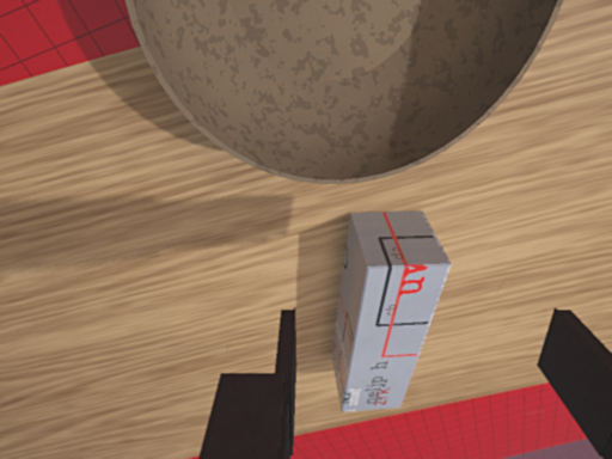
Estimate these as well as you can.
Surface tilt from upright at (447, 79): 29°
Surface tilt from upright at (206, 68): 31°
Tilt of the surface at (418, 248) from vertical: 0°
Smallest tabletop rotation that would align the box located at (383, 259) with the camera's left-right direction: 88°
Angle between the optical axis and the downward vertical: 39°
